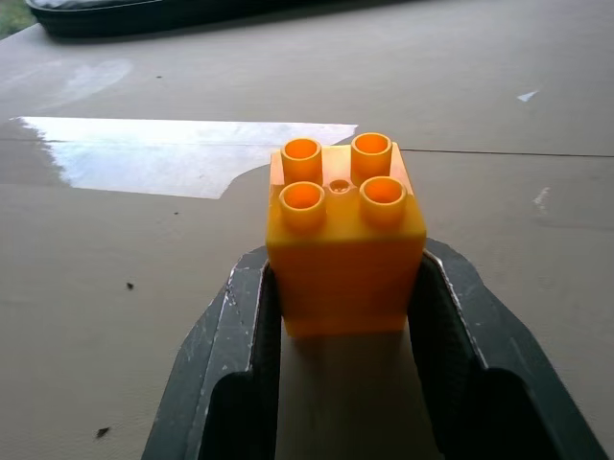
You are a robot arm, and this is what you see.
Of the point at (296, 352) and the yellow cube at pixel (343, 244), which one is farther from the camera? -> the point at (296, 352)
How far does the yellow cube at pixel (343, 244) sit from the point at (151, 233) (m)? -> 0.096 meters
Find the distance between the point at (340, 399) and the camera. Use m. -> 0.085 meters
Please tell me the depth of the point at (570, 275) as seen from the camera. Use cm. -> 10.8 centimeters
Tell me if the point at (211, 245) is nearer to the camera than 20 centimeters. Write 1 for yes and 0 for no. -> 1
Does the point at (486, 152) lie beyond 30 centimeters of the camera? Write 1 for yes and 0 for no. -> 0
